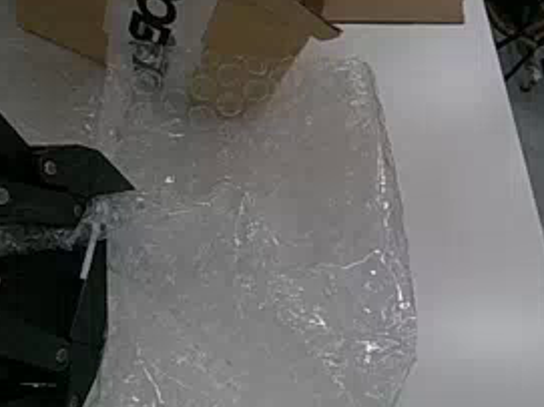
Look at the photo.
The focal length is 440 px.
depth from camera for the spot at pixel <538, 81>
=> ~258.2 centimeters.
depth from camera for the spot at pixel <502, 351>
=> ~34.7 centimeters.
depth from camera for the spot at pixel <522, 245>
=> ~42.8 centimeters.
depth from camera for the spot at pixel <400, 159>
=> ~39.3 centimeters.
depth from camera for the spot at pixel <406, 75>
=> ~46.3 centimeters.
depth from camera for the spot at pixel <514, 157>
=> ~49.6 centimeters.
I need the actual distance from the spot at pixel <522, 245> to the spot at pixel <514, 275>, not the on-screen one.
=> ~4.8 centimeters.
